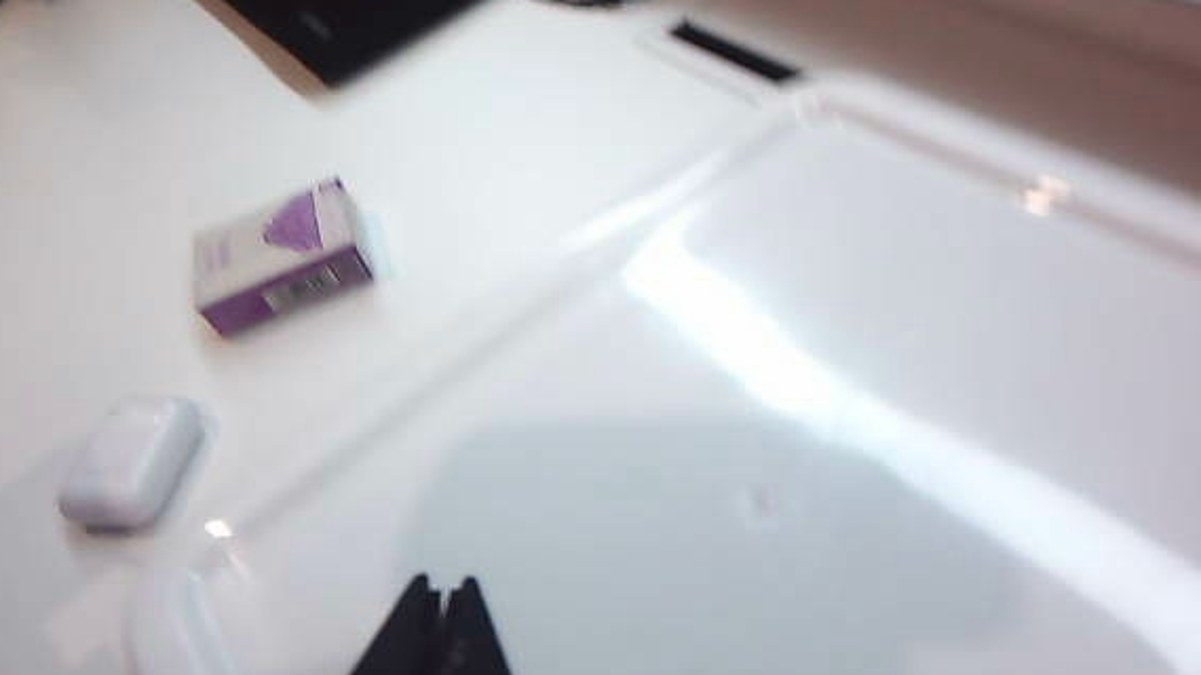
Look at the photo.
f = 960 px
Operator: Tell me the actual length of the purple-and-white box. Tell me briefly.
Robot: It measures roughly 79 millimetres.
Operator: Can you estimate how far the purple-and-white box at (283, 260) is from the white earbud case at (131, 463)? Tell me briefly.
Robot: Best guess: 104 millimetres.
Operator: Distance of the white earbud case from the lens? Tell me briefly.
Robot: That's 371 millimetres.
